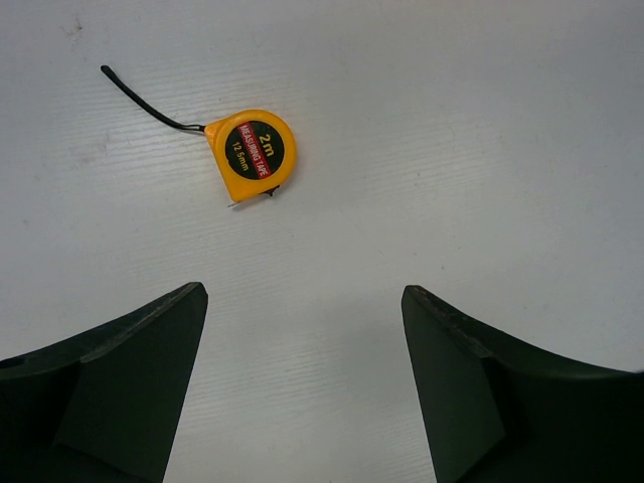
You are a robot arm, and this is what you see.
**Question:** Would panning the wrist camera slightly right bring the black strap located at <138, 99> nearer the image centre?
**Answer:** no

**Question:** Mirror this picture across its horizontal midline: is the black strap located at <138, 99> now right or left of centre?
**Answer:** left

